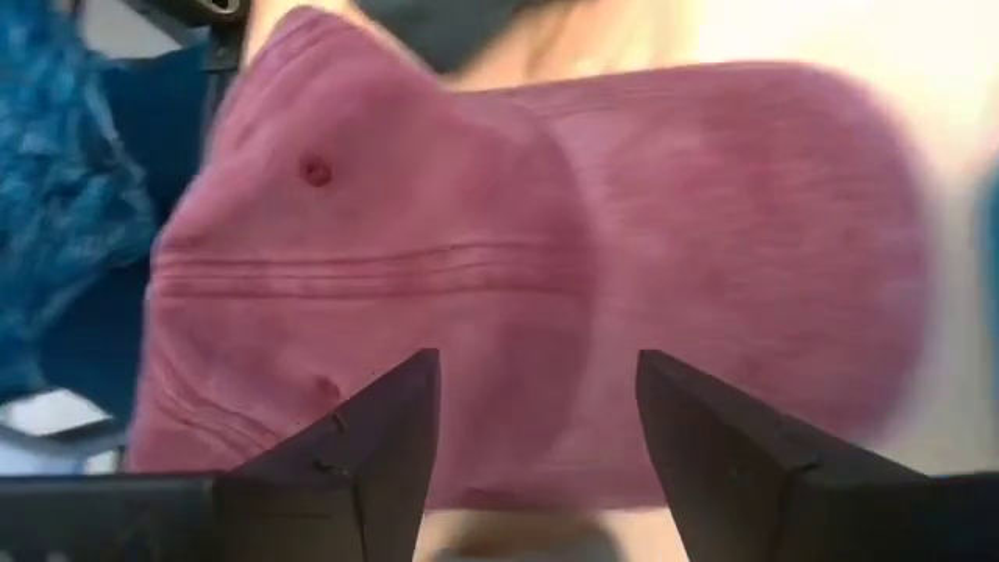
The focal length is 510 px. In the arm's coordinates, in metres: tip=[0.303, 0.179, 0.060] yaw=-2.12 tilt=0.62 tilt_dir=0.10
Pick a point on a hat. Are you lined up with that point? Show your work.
Hat: pixel (539, 228)
Spot straight below the gripper: (605, 361)
Error right in the picture ≈ -0.010 m
Error up in the picture ≈ 0.037 m
Picture right, in the arm's axes = (cos(yaw), sin(yaw)) = (cos(-2.12), sin(-2.12)) = (-0.522, -0.853)
Picture up, in the arm's axes = (-sin(yaw), cos(yaw)) = (0.853, -0.522)
Move = error right × picture right + error up × picture up = -0.010 × (-0.522, -0.853) + 0.037 × (0.853, -0.522) = (0.037, -0.011) m
Target = tip + move = (0.303, 0.179) + (0.037, -0.011) = (0.340, 0.168) m
Distance to move = √(0.037² + (-0.011)²) = 0.039 m
Lined up (within 0.02 m)? 0.039 ≥ 0.02, so no
